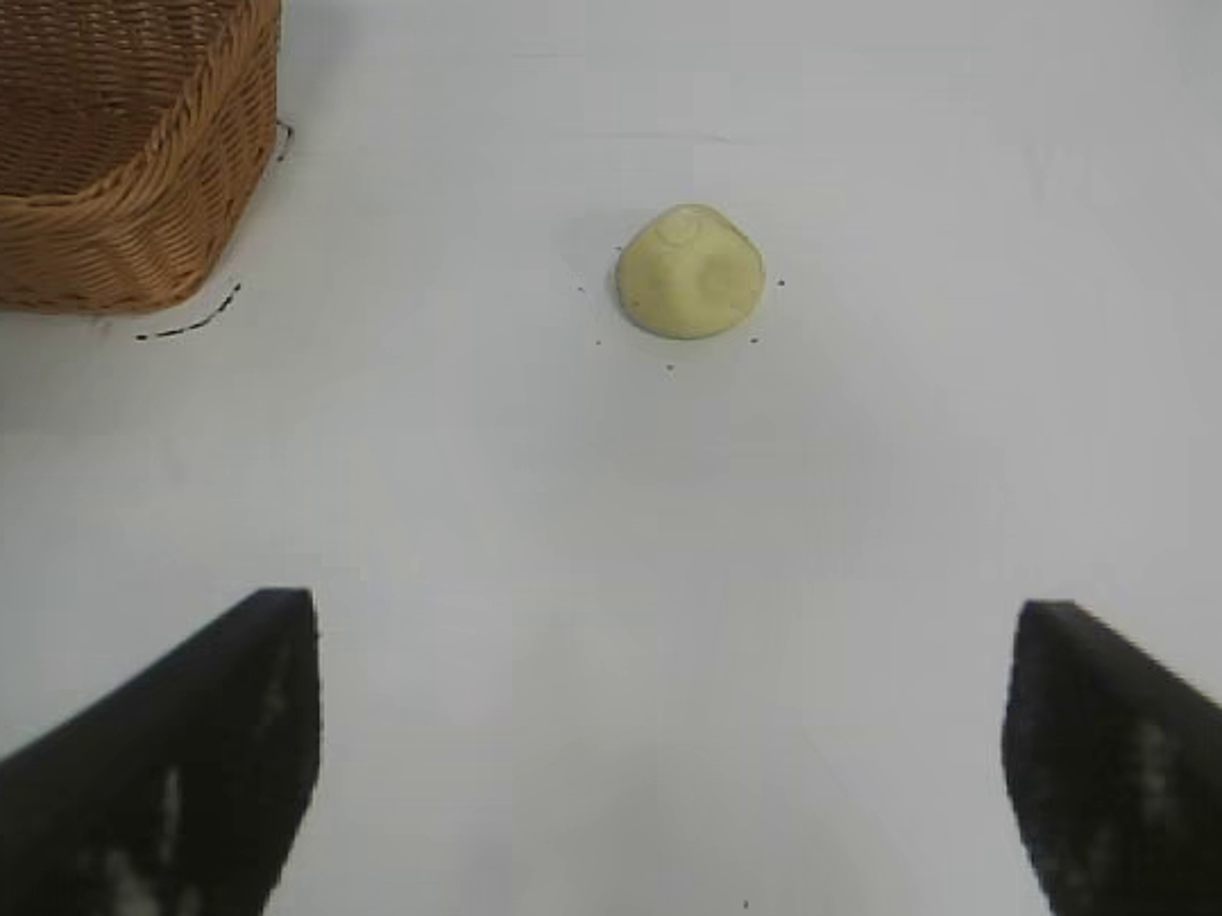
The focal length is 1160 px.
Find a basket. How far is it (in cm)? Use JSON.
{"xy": [91, 116], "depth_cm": 58.7}
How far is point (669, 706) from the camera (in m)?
0.377
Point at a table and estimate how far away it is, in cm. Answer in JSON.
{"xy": [953, 193], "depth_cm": 54.6}
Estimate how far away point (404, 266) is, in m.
0.518
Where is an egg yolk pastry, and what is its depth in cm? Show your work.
Pixel: (692, 270)
Opposite edges: (641, 327), (739, 229)
Apparent size = √((739 - 641)² + (327 - 229)²) = 139 px
Actual size ≈ 5.8 cm
Depth = focal length · actual size / apparent size = 1160 · 5.8 / 139 = 48.4 cm
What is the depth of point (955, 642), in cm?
39.1
